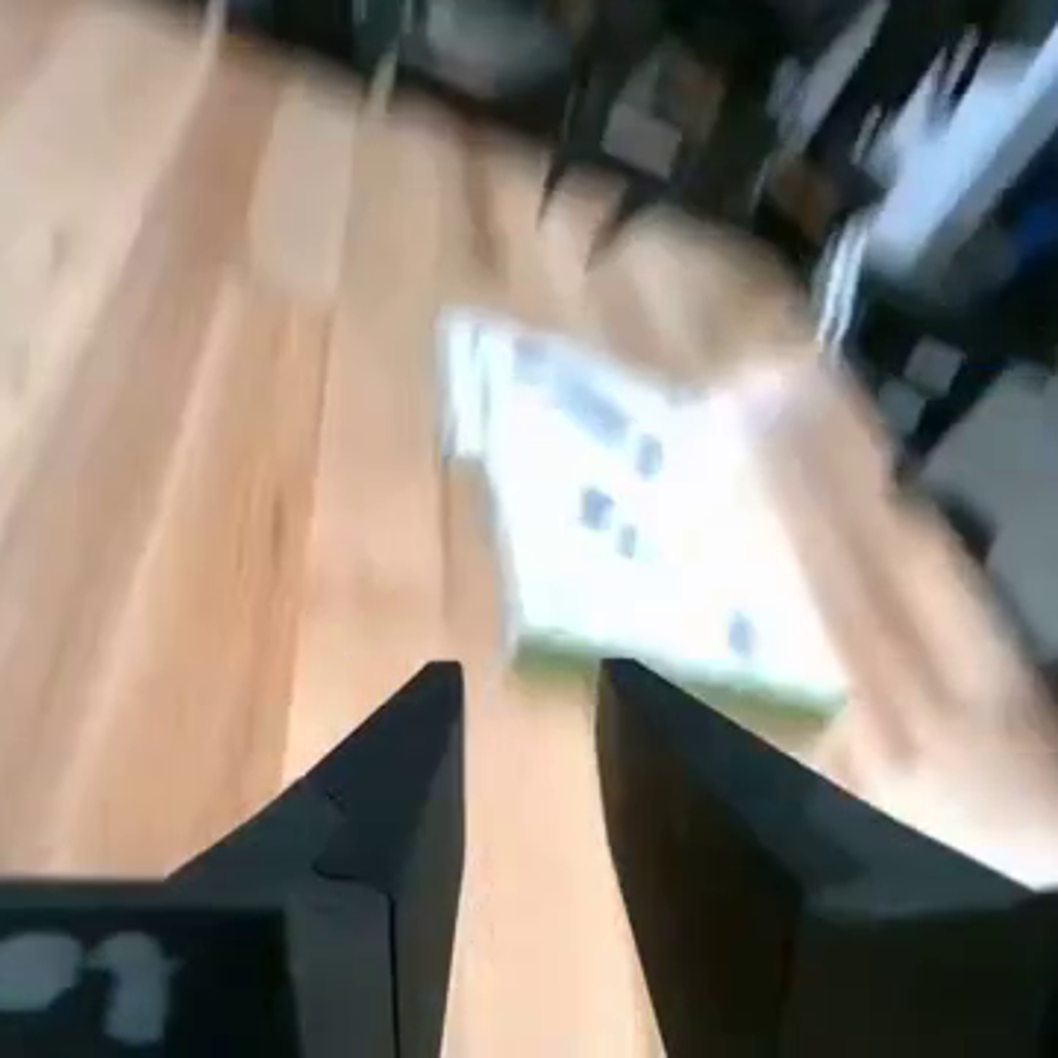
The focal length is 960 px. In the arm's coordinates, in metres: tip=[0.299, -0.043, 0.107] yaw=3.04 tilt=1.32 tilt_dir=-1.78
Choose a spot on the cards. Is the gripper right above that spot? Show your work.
Cards: pixel (639, 545)
Going straight down, the gripper lands: below the image
Error right in the image ≈ 0.098 m
Error up in the image ≈ 0.196 m
Image right, in the arm's axes = (cos(yaw), sin(yaw)) = (cos(3.04), sin(3.04)) = (-0.995, 0.101)
Image up, in the arm's axes = (-sin(yaw), cos(yaw)) = (-0.101, -0.995)
Move = error right × image right + error up × image up = 0.098 × (-0.995, 0.101) + 0.196 × (-0.101, -0.995) = (-0.117, -0.185) m
Goal = tip + move = (0.299, -0.043) + (-0.117, -0.185) = (0.182, -0.228) m
Length of the move = √((-0.117)² + (-0.185)²) = 0.219 m
Lined up (within 0.02 m)? 0.219 ≥ 0.02, so no
